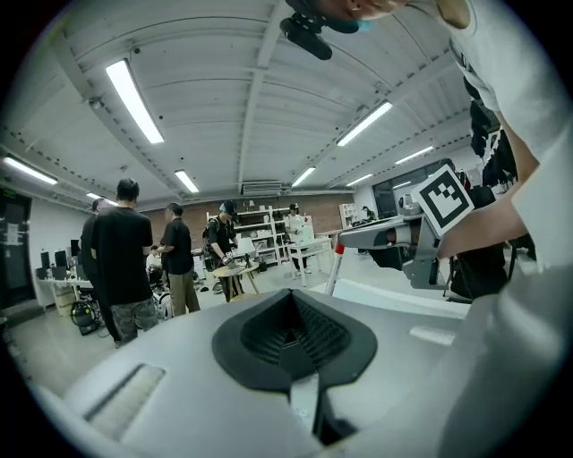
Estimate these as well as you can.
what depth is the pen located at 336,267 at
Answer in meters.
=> 0.209
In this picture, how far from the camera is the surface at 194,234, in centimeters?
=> 371.0
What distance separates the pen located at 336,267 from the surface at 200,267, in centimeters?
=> 415.3
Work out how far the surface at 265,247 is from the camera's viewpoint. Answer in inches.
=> 156.5
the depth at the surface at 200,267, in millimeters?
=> 3317
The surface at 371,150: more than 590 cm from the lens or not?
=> No.
